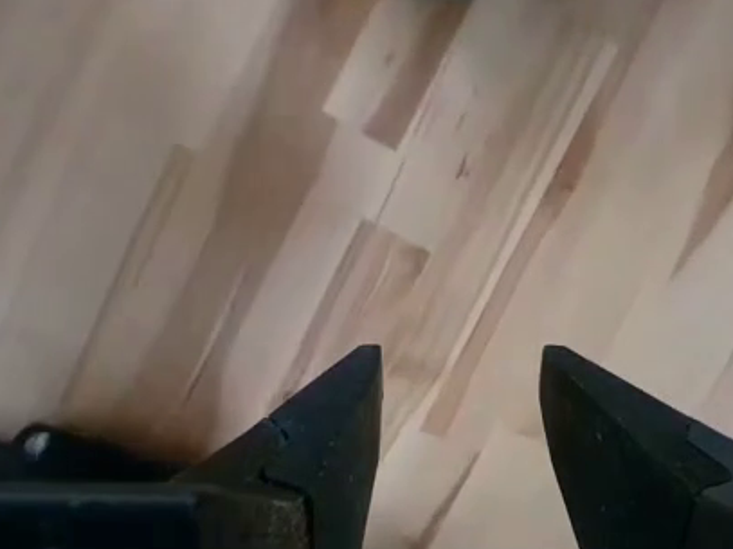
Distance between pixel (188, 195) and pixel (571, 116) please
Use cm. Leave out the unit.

21.3

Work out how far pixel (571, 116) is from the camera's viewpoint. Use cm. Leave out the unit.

32.2

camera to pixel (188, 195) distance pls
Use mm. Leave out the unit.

301

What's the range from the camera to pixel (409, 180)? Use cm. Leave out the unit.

31.6

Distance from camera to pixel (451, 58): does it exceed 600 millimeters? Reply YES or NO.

NO

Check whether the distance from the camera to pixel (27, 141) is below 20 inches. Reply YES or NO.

YES

